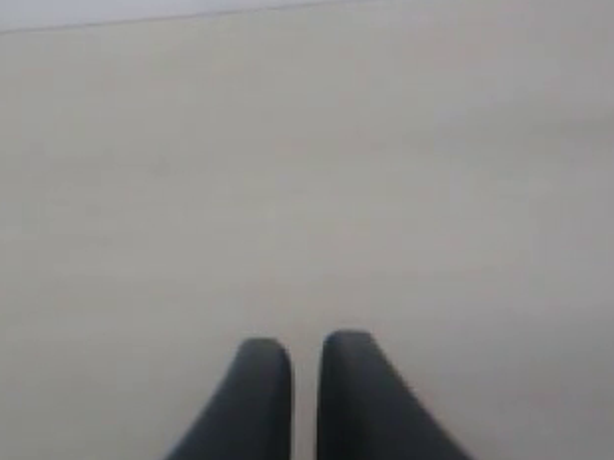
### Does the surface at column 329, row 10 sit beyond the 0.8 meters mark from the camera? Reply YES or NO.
NO

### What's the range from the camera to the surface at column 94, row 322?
Maybe 0.410 meters.

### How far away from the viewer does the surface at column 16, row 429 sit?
Depth: 0.365 meters.

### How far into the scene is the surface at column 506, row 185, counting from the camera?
Somewhere near 0.464 meters.

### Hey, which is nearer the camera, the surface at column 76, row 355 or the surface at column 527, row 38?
The surface at column 76, row 355.

